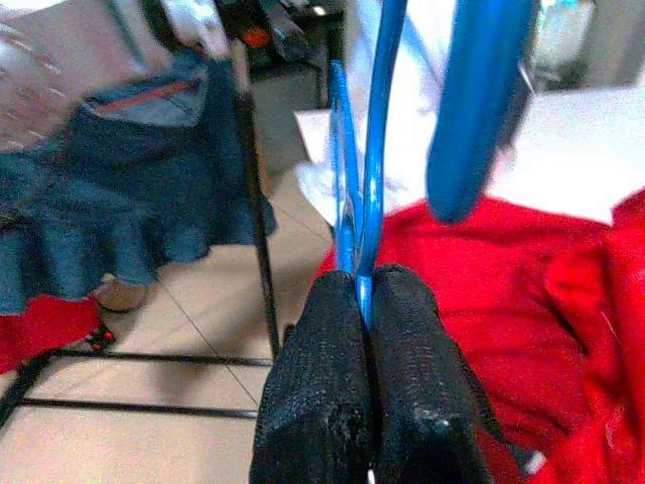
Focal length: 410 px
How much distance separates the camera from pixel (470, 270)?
0.264 m from the camera.
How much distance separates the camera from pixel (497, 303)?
0.245 m from the camera.
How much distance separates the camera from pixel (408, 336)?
0.068 m from the camera.
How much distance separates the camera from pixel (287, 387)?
0.062 m from the camera.
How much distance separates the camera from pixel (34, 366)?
1.090 m from the camera.
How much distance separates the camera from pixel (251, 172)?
0.638 m from the camera.
